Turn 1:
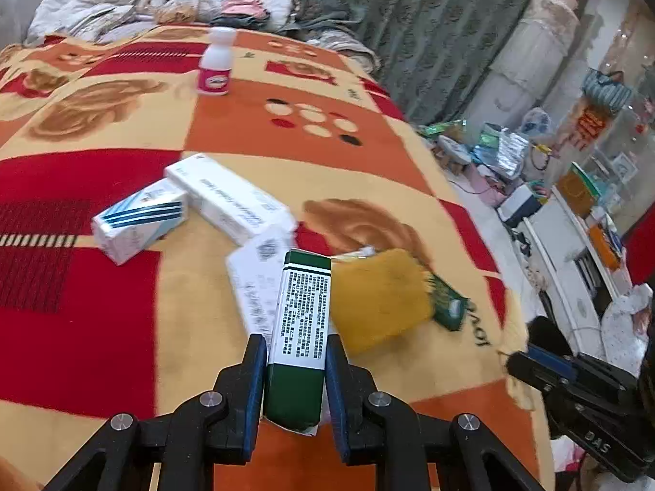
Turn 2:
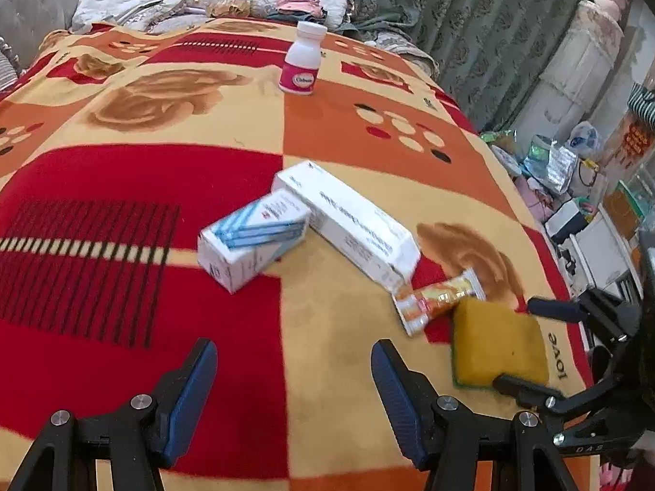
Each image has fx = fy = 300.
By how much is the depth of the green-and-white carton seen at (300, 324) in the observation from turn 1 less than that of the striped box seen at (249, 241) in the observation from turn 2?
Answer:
4.7 cm
